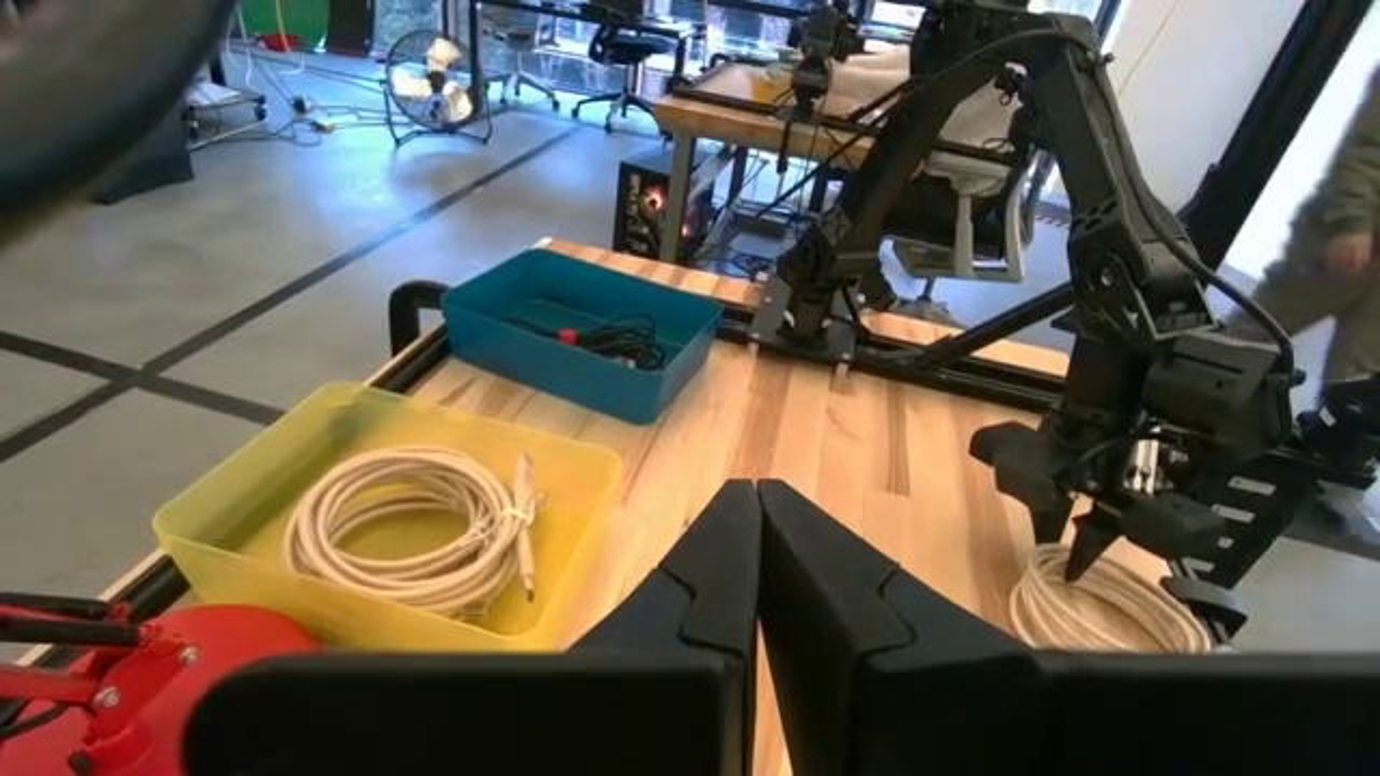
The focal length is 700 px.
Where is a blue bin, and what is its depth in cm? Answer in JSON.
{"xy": [553, 292], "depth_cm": 86.2}
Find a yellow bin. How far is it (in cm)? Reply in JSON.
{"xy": [223, 524], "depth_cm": 47.4}
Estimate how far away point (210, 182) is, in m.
3.131
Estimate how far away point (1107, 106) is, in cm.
50.0
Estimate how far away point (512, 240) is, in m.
3.045
